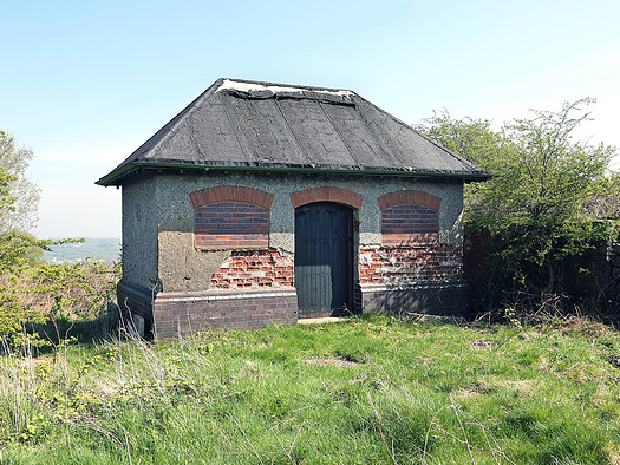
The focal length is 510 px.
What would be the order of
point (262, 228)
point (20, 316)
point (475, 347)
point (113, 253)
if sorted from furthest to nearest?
point (113, 253) > point (262, 228) > point (475, 347) > point (20, 316)

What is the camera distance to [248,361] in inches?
262

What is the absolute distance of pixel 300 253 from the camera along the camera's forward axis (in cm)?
990

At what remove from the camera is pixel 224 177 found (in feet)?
29.4

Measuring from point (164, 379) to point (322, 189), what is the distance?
5187 mm

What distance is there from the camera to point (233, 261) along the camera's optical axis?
29.9 feet

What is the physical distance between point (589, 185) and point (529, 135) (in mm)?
1544

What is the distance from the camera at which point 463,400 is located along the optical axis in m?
4.97

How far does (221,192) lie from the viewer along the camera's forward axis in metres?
8.94

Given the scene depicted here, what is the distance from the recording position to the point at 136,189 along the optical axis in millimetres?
10105

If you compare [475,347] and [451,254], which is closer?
[475,347]

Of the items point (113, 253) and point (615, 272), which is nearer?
point (615, 272)

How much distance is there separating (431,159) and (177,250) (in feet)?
17.8

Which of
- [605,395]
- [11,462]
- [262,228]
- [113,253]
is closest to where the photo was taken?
[11,462]

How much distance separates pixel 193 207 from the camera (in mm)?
8784

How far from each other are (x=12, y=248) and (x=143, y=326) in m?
2.77

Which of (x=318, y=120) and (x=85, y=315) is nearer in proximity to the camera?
(x=318, y=120)

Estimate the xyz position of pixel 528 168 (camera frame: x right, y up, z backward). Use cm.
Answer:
(436, 129, -1030)

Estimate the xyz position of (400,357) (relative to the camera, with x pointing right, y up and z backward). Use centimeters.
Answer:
(120, -165, -682)

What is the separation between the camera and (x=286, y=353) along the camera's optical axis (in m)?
7.25

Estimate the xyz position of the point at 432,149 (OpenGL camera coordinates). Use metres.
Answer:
(2.66, 1.80, -11.15)

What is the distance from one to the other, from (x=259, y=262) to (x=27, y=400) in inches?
190

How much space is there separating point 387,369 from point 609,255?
19.0 feet
